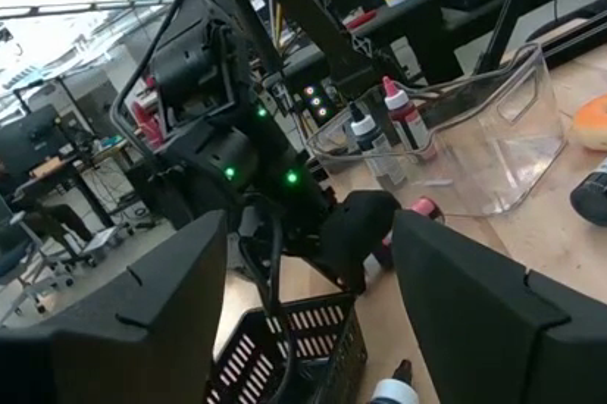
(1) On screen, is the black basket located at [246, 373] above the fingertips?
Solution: No.
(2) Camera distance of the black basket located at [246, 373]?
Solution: The black basket located at [246, 373] sits about 38.2cm away.
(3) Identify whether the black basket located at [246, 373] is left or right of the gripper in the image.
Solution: Hmm, left.
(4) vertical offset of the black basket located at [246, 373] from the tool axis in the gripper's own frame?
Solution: 24.9cm down relative to the gripper axis.
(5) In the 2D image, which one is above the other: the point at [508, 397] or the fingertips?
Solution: The fingertips appear above the point at [508, 397] in the 2D image.
